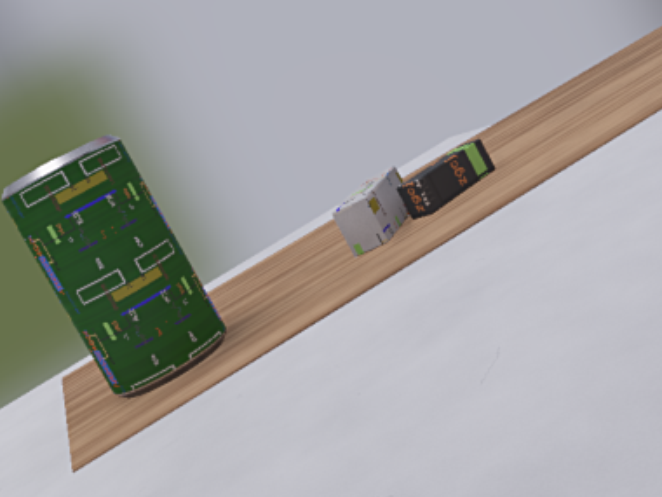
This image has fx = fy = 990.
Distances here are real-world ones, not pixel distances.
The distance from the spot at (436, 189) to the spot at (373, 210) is 0.042 metres.
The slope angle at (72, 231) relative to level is 90 degrees.
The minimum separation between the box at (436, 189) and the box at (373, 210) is 0.007 metres.
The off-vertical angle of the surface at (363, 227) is 0 degrees.
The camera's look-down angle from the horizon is 9 degrees.
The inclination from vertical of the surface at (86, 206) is 0 degrees.
